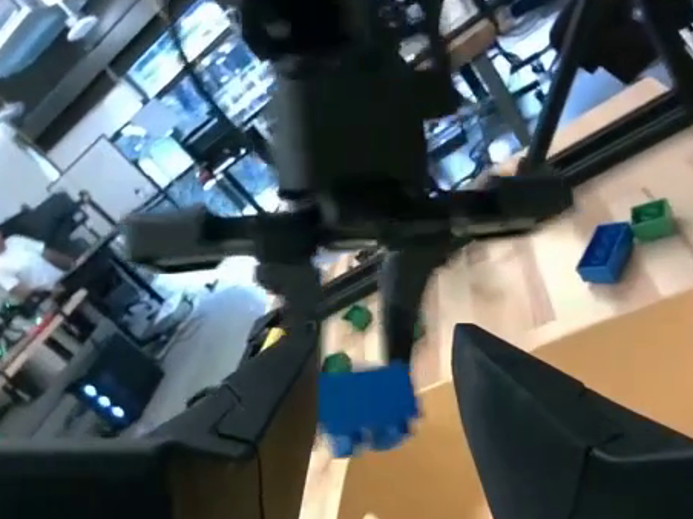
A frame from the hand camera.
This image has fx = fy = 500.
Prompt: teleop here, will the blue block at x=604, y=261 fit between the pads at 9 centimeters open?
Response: Yes.

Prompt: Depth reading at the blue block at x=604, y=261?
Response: 47.9 centimeters.

